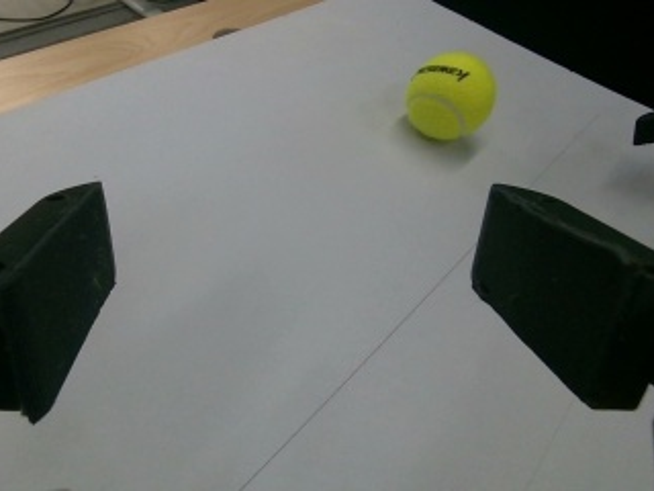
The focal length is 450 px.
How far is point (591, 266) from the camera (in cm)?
7.1
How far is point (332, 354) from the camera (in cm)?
23.4
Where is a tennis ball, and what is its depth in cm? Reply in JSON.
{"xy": [454, 86], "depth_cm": 32.3}
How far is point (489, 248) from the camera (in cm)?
9.4
